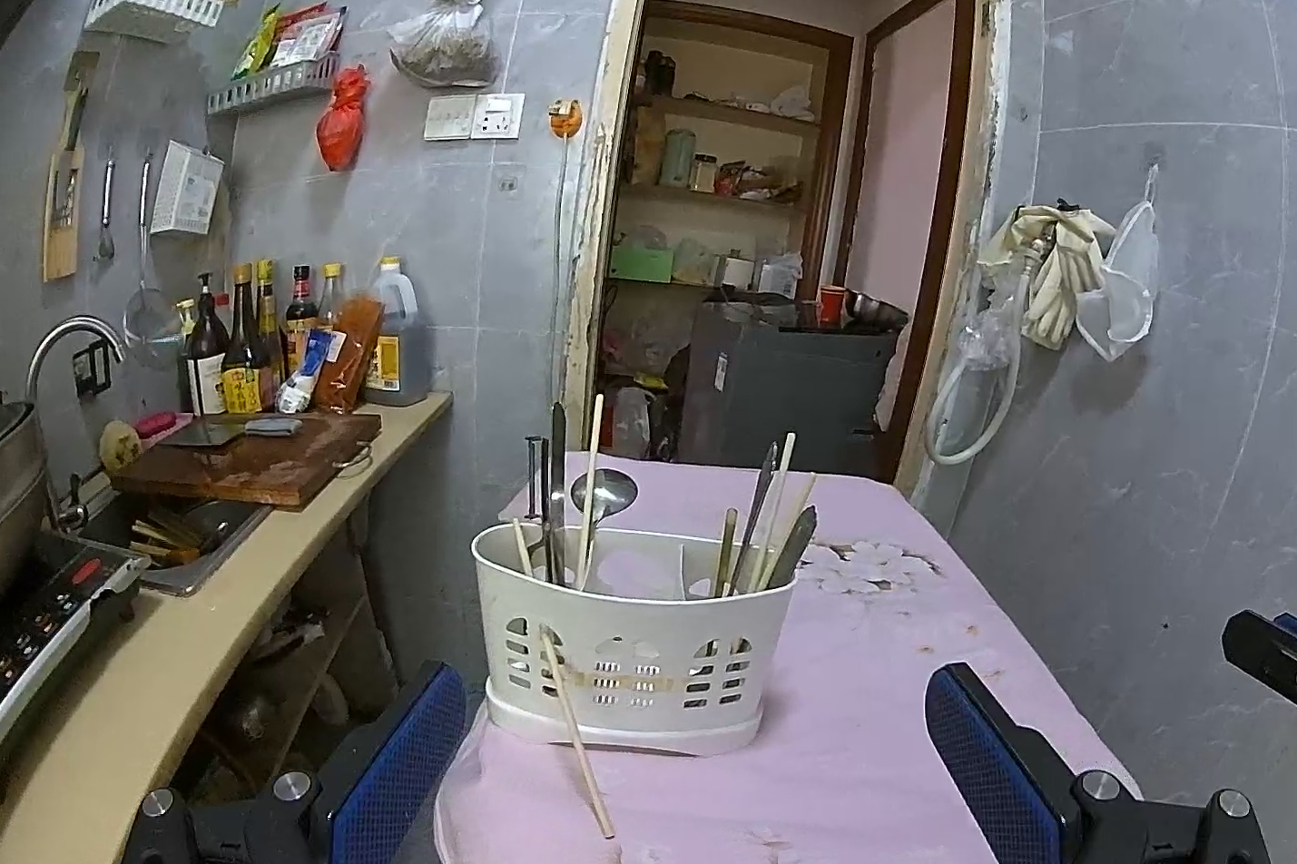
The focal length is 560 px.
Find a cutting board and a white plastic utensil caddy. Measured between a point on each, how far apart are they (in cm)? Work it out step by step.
Cutting board: pixel (279, 471), depth ≈ 52.6 cm
White plastic utensil caddy: pixel (667, 672), depth ≈ 30.9 cm
Difference across the image ≈ 49.7 cm
Depth difference = 52.6 - 30.9 = 21.7 cm
Distance = √(difference across the image² + depth difference²) = √(49.7² + 21.7²) = 54.2 cm
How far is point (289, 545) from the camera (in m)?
0.456
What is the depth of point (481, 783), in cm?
28.9
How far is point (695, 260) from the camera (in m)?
2.084
